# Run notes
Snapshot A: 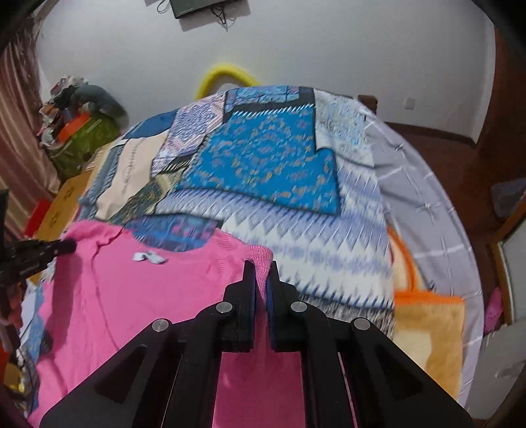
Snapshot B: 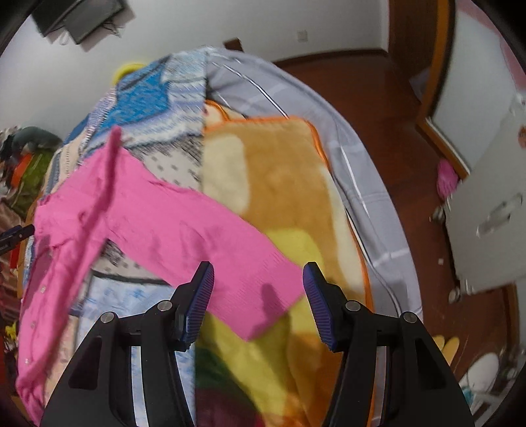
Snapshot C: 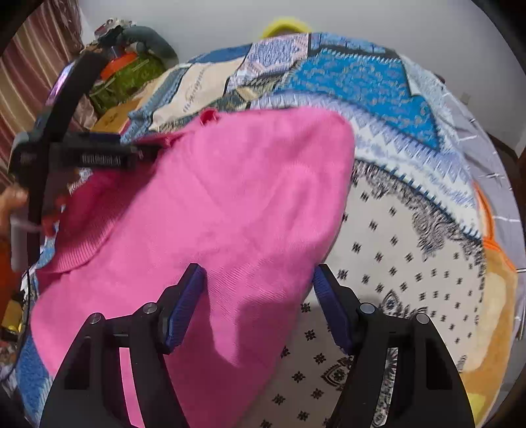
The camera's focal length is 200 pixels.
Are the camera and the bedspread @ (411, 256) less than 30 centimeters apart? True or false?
true

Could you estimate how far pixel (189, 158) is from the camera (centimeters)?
15.8 centimeters

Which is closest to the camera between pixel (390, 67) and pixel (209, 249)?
pixel (209, 249)

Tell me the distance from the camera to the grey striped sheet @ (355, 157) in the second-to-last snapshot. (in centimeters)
26.7 centimeters

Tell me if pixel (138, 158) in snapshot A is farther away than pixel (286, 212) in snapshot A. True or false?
true

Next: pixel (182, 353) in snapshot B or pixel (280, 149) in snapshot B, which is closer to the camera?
pixel (182, 353) in snapshot B

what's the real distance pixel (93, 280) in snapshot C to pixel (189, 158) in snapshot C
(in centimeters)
13.5 centimeters

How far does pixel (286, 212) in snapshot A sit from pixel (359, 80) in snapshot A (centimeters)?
126.8 centimeters

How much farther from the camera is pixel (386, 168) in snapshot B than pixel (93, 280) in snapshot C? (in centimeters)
62.5 centimeters

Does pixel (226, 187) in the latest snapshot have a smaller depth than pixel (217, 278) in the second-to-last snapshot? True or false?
true

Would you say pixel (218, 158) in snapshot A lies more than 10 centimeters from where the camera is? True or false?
true

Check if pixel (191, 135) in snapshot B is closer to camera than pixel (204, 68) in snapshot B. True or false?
true

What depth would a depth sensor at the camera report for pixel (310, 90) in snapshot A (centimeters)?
41.5 centimeters

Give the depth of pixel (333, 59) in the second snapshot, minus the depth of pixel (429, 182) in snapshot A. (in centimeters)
95.4 centimeters

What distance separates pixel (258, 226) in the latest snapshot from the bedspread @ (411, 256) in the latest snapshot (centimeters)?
12.0 centimeters

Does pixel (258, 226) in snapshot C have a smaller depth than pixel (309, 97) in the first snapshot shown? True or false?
true

